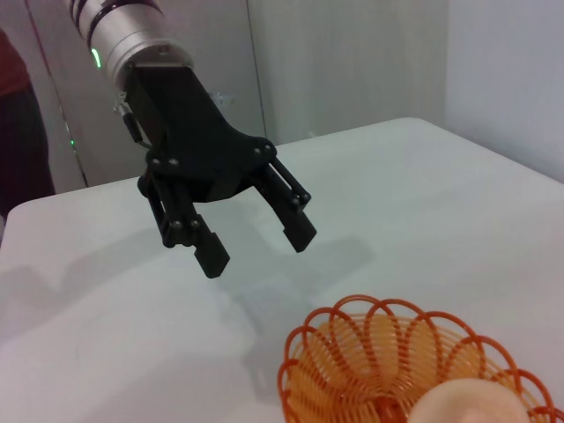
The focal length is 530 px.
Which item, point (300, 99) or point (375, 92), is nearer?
point (375, 92)

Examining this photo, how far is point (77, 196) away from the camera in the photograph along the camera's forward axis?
2.302 feet

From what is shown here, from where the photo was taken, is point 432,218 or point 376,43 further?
point 376,43

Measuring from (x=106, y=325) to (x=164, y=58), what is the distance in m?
0.236

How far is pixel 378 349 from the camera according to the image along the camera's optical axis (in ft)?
1.135

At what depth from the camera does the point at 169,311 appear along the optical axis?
473 millimetres

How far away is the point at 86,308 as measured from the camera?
486mm

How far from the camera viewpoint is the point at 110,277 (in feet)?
1.734

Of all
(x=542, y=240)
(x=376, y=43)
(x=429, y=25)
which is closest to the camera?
(x=542, y=240)

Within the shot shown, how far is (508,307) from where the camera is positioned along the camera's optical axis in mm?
444

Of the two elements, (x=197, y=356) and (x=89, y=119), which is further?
(x=89, y=119)

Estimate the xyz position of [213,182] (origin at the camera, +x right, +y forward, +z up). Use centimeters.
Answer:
(-4.5, 32.6, 1.9)

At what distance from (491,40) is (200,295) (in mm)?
533

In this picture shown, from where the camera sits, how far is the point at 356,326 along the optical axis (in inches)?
13.78

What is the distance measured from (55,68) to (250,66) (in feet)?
2.445

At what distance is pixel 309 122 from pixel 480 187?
48.03 inches

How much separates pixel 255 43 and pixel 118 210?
1720 mm

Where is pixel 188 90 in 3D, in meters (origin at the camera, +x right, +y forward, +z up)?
(-0.066, 0.352, 0.081)

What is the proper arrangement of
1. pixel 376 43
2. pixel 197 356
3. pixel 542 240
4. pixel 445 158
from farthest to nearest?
1. pixel 376 43
2. pixel 445 158
3. pixel 542 240
4. pixel 197 356

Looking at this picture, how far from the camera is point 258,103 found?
2299 mm

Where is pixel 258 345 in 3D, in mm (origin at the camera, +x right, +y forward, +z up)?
(-23, 427, -105)

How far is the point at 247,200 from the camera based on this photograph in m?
0.654

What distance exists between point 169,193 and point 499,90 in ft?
1.908
